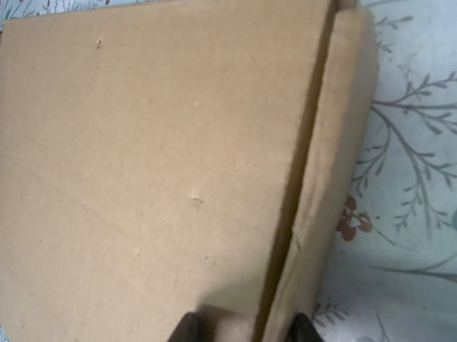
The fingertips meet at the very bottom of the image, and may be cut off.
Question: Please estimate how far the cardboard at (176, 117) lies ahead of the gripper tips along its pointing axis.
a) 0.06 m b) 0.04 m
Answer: b

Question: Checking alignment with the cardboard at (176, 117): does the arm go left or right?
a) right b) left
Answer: b

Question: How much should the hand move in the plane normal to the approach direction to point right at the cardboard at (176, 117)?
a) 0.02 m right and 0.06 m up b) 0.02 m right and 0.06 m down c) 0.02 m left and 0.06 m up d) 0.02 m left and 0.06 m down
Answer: c

